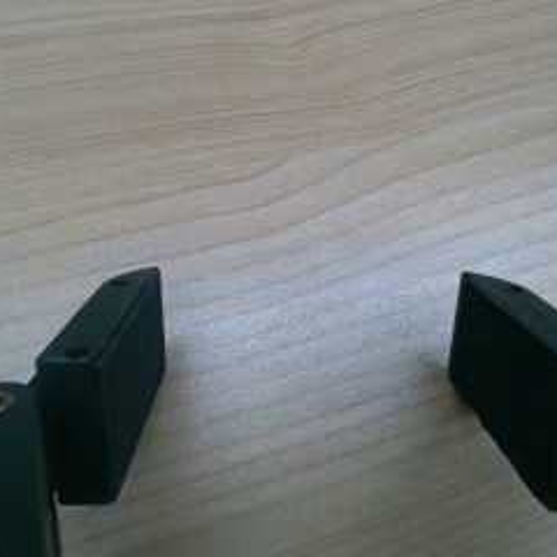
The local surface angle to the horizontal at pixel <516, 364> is 86°.
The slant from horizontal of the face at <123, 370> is 85°.
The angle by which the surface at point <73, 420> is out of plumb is 48°.
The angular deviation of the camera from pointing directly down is 29°.
